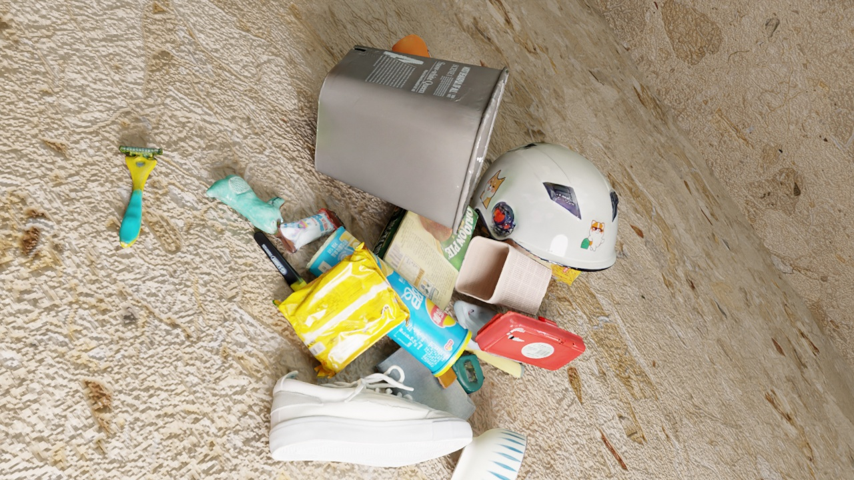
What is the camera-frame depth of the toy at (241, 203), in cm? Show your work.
Opposite edges: (212, 184), (283, 220)
True size parallel to the image plane: about 9.5 cm
Size in the image = sqrt((283 - 212)^2 + (220 - 184)^2) = 80 px
Focal length: about 610 px
Depth = focal length * true size / size in the image = 610 * 9.5 / 80 = 72.4 cm
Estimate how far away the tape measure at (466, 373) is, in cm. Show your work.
Opposite edges: (461, 355), (477, 391)
True size parallel to the image plane: about 5.5 cm
Size in the image = sqrt((477 - 461)^2 + (391 - 355)^2) = 39 px
Depth = focal length * true size / size in the image = 610 * 5.5 / 39 = 86.0 cm
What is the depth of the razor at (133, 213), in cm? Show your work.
Opposite edges: (130, 146), (130, 245)
True size parallel to the image plane: about 10.2 cm
Size in the image = 245 - 146 = 99 px
Depth = focal length * true size / size in the image = 610 * 10.2 / 99 = 62.8 cm
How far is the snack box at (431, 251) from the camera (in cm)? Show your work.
Opposite edges: (468, 205), (435, 303)
True size parallel to the image plane: about 15.1 cm
Size in the image = sqrt((468 - 435)^2 + (303 - 205)^2) = 103 px
Depth = focal length * true size / size in the image = 610 * 15.1 / 103 = 89.4 cm
